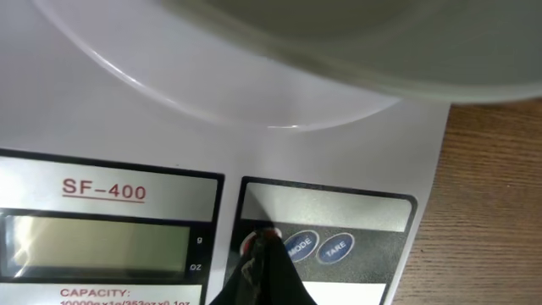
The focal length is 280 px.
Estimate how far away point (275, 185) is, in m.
0.09
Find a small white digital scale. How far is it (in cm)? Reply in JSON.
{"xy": [157, 163], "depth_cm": 8.3}
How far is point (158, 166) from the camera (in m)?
0.08
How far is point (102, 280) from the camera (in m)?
0.09
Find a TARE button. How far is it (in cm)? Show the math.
Position in the image: (335, 248)
Edges: (317, 258), (353, 239)
Span in pixels = √((353 - 317)² + (258 - 239)²) = 41 px
Physical span ≈ 1.5 cm
Depth = focal length × physical span / span in pixels = 280 × 1.5 / 41 = 10.2 cm
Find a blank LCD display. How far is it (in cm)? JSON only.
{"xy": [61, 242], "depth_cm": 8.3}
